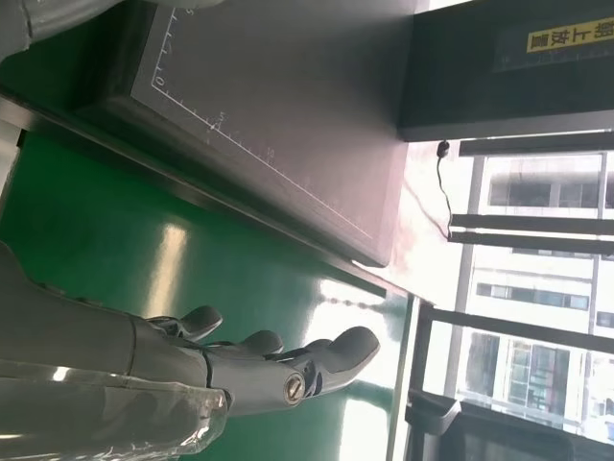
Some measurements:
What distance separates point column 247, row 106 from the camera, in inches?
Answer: 10.3 in from the camera.
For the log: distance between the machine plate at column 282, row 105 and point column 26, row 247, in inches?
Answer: Around 7.5 in, point to point.
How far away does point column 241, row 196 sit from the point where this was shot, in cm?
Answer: 29.2 cm from the camera.
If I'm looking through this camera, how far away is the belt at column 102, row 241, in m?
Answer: Somewhere near 0.266 m.
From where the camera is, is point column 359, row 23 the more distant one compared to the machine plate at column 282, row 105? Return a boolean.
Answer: true
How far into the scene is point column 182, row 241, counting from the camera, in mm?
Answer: The camera is 322 mm from point column 182, row 241.
